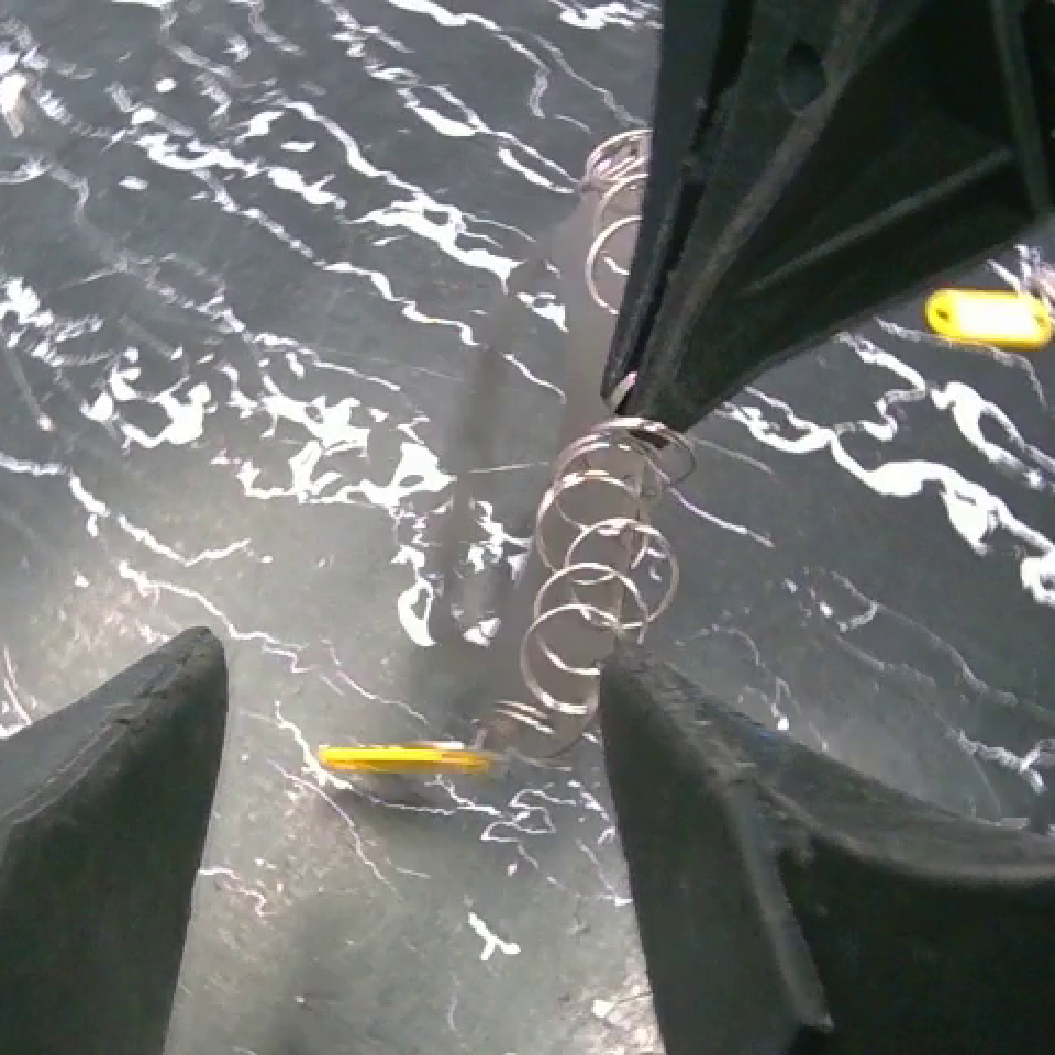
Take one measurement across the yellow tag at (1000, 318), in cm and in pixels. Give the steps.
Actual size: about 5.2 cm
Edge pixels: (925, 311), (1052, 324)
Apparent size = sqrt((1052 - 925)^2 + (324 - 311)^2) = 128 px
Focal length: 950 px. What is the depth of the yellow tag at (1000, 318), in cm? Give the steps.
Distance = focal length * actual size / apparent size = 950 * 5.2 / 128 = 38.6 cm
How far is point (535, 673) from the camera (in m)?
0.299
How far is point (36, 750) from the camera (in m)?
0.095
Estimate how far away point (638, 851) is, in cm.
10.0
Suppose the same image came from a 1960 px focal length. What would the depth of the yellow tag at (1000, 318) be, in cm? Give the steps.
Distance = focal length * actual size / apparent size = 1960 * 5.2 / 128 = 79.6 cm
